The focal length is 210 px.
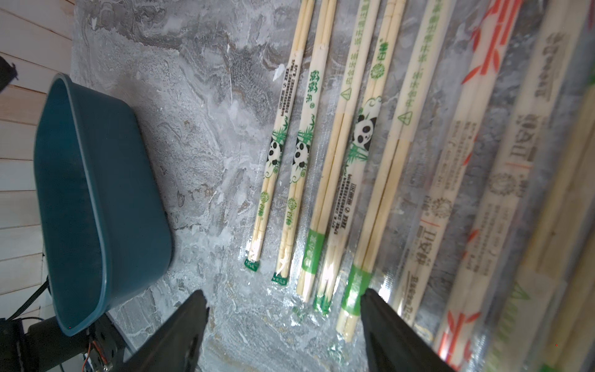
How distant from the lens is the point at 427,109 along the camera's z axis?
0.110 metres

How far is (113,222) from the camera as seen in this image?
18.0 cm

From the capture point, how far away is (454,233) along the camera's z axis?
106 millimetres

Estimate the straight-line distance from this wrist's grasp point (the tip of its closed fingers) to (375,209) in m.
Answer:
0.069

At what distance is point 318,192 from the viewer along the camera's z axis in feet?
0.457

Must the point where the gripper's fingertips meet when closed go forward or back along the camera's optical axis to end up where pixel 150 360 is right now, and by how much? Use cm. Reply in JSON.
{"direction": "back", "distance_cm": 3.9}

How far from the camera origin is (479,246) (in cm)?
9.8

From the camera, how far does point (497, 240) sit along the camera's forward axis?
9.5 cm

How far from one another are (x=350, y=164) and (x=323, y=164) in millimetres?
20

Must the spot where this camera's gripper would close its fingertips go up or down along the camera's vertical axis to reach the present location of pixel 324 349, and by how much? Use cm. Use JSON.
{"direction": "down", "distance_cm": 5.5}

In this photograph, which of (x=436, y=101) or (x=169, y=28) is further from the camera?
(x=169, y=28)

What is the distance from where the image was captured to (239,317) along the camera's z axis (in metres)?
0.182

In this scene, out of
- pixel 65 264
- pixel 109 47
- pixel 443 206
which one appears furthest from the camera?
pixel 109 47

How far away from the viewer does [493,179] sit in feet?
0.313

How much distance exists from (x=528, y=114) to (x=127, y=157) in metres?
0.303

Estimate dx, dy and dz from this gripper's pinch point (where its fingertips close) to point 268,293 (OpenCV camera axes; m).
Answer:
(-0.015, 0.031, 0.070)

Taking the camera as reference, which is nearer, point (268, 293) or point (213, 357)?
point (268, 293)

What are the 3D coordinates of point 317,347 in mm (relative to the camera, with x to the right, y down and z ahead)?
(22, 106, 144)

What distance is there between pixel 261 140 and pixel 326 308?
12.3cm

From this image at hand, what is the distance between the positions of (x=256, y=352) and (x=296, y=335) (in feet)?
0.150

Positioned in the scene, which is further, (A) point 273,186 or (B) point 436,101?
(A) point 273,186

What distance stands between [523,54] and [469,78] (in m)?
0.021

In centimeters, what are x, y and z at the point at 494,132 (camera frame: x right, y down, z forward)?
(9.8, -2.2, 9.8)

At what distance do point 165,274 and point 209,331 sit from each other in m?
0.081

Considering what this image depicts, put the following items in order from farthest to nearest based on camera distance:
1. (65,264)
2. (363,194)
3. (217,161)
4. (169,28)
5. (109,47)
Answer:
(109,47), (65,264), (169,28), (217,161), (363,194)

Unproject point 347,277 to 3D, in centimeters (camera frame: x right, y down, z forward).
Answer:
(3.9, 5.6, 13.3)

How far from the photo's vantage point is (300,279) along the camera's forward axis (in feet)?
0.479
